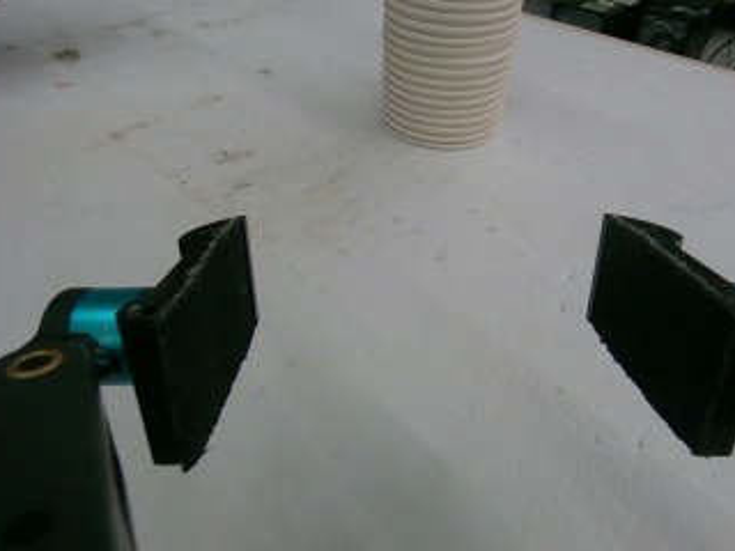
Question: Is point (421, 464) farther from the camera than point (168, 65), or is it the other way around?
A) point (421, 464) B) point (168, 65)
Answer: B

Question: Depth reading at point (214, 315)?
A) 13.6 centimeters B) 9.0 centimeters
Answer: B

Question: Which one is closer up, point (242, 253) or point (288, 490)?
A) point (288, 490) B) point (242, 253)
Answer: B

Question: Give me the range from the camera to point (614, 343).
A) 10.1 centimeters B) 16.3 centimeters C) 6.3 centimeters
Answer: A

Question: How far is point (625, 354) from me, looking through this camera?
A) 15.0 centimeters B) 9.7 centimeters
Answer: B

